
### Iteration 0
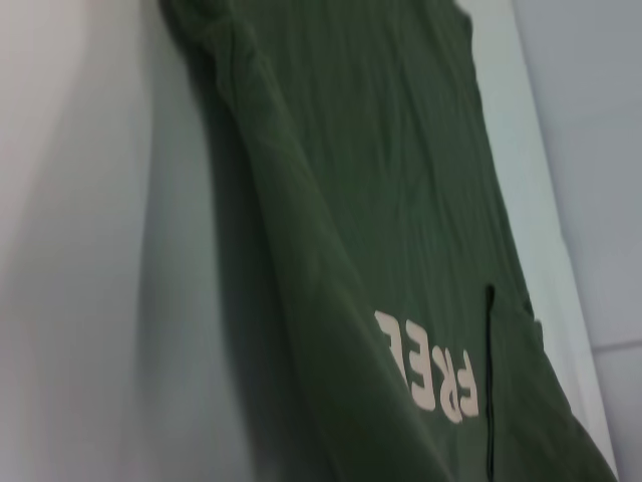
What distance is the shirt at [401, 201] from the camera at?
Maybe 43.5cm.

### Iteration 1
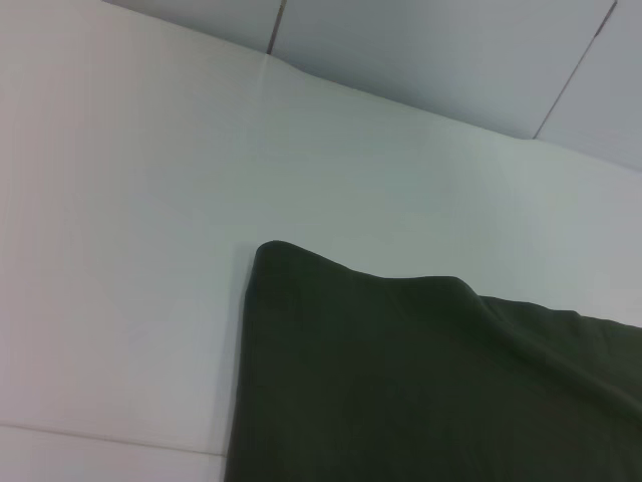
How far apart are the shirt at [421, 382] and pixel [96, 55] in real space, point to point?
44.9cm or so.
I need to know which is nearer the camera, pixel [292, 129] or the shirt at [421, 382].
That would be the shirt at [421, 382].
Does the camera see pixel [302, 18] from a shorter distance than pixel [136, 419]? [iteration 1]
No
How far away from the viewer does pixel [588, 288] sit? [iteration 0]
Its depth is about 92.9cm.

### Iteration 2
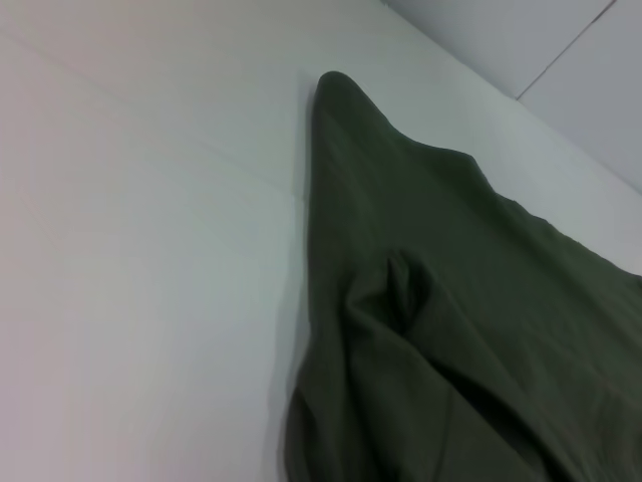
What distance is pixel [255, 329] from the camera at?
Approximately 25.3cm.
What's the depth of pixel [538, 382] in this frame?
It's about 37.0cm away.
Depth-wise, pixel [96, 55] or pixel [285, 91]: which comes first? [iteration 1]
Pixel [96, 55], I think.
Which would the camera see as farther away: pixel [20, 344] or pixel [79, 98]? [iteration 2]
Pixel [79, 98], by depth.
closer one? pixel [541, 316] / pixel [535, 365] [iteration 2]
Pixel [535, 365], I think.
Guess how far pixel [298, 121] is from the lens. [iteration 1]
It's 65.0cm away.
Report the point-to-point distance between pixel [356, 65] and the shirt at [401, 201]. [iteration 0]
Estimated: 10.1cm.
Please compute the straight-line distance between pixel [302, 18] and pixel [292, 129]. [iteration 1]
About 18.2cm.
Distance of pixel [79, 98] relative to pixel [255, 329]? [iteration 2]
13.7cm or so.
